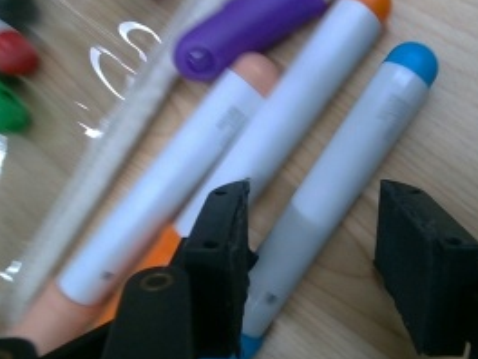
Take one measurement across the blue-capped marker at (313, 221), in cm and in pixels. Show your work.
True size ≈ 1.4 cm
Edge pixels: (288, 205), (330, 233)
Size in pixels = sqrt((330 - 288)^2 + (233 - 205)^2) = 50 px
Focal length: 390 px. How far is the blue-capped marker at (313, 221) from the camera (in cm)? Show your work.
Depth = focal length * true size / size in pixels = 390 * 1.4 / 50 = 10.9 cm
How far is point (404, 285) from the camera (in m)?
0.079
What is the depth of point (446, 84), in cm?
11.2
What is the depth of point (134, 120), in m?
0.124
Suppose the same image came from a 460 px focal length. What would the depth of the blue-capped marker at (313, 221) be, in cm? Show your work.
Depth = focal length * true size / size in pixels = 460 * 1.4 / 50 = 12.9 cm
